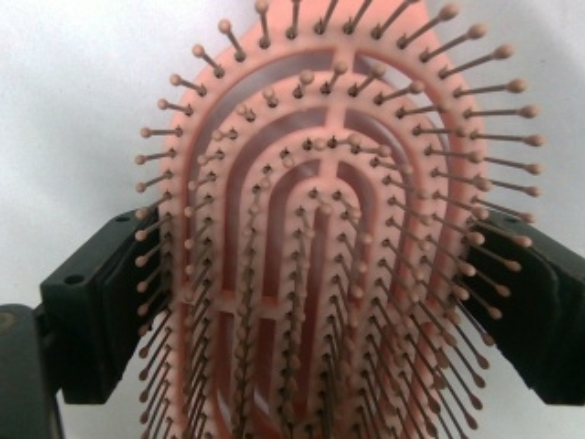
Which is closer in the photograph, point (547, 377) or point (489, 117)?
point (547, 377)

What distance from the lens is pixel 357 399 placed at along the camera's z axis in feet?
0.284

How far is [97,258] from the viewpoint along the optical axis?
0.215 feet

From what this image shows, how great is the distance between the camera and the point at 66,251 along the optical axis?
9.7 centimetres

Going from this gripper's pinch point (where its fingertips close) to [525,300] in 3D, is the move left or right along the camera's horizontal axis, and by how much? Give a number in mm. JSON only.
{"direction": "right", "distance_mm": 37}

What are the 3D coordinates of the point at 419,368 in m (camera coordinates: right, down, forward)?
(0.026, 0.031, 0.083)

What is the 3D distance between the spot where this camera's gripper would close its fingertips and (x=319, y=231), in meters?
0.037

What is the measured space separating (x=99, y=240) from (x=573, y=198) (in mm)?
105

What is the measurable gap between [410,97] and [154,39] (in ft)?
0.182

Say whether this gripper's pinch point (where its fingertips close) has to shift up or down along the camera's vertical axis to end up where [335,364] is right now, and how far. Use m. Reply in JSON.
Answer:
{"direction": "down", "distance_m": 0.022}

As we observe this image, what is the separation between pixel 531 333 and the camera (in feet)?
0.232

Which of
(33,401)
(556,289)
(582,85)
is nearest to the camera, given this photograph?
(33,401)

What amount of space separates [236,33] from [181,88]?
17mm

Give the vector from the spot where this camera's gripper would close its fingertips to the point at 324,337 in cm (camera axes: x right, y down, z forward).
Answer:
(0.2, 1.6, -3.1)

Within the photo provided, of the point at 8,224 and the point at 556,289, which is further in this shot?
the point at 8,224

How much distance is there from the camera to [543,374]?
0.224 ft

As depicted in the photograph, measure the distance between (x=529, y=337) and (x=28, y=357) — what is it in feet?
0.262

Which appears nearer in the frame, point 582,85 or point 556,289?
point 556,289

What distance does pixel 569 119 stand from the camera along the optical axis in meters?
0.091

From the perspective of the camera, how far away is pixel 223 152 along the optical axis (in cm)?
7.2

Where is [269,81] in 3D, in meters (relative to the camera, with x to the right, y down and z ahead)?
(-0.004, -0.025, 0.070)

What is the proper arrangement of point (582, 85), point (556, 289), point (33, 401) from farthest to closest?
point (582, 85) > point (556, 289) > point (33, 401)

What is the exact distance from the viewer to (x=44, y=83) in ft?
0.283

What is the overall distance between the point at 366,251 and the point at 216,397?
4.8cm

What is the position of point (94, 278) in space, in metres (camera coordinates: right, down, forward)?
(-0.031, 0.009, 0.061)

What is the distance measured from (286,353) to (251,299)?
1.5cm

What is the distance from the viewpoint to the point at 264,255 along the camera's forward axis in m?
0.077
